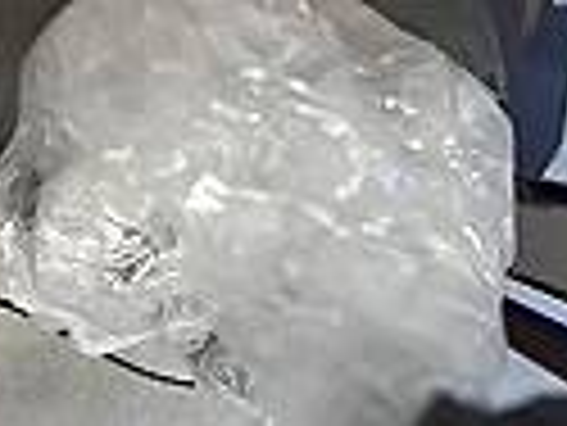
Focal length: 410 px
Checking point (20,342) against point (532,233), the one with less depth is point (532,233).
Seen from the camera, point (560,260) lies at a depth of 8 in.
The depth of point (560,242) is 8 in.
The distance from the camera to point (437,396) comes out to 5 in.
